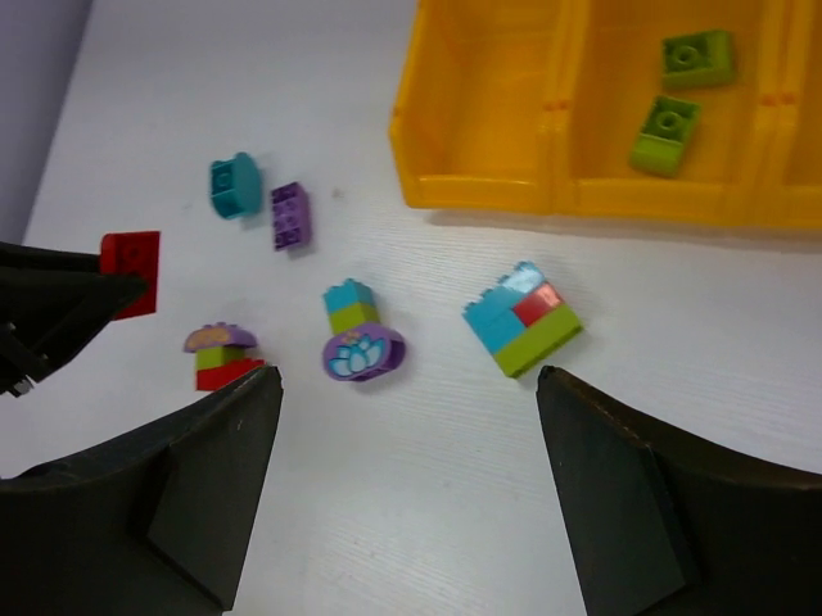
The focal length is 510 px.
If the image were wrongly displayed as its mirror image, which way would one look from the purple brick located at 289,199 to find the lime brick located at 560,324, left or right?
left

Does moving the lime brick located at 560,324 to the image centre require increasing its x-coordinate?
no

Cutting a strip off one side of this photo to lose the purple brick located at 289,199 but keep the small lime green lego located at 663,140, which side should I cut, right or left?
left

